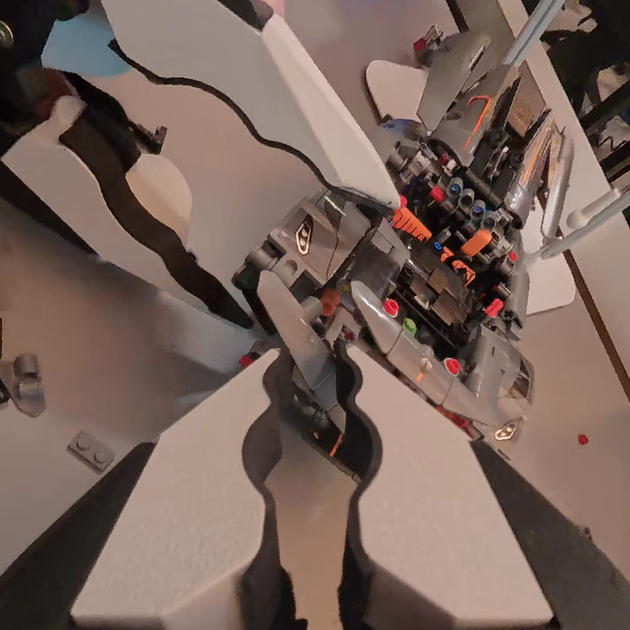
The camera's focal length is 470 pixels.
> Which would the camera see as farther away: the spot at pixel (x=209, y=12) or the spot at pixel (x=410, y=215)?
The spot at pixel (x=410, y=215).
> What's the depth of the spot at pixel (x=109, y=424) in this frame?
19.0 centimeters or so.
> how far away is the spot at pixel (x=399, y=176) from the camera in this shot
Its depth is about 22.4 centimeters.
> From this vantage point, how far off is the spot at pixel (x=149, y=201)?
Maybe 19.5 centimeters.
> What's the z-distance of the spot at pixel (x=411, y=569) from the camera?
6.4 centimeters from the camera.
